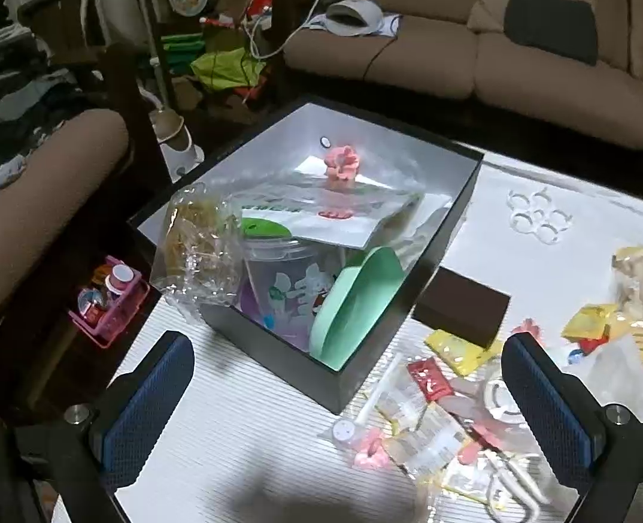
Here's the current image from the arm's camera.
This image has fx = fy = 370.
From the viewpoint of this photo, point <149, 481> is 31.0 centimetres away.
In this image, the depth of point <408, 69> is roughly 96.9 centimetres.
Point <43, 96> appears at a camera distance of 65.1 centimetres.
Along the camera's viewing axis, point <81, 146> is 71.6 centimetres out.
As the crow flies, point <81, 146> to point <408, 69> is 92.5 centimetres.
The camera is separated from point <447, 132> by 107.0 centimetres.
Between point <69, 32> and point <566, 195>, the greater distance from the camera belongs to point <69, 32>.
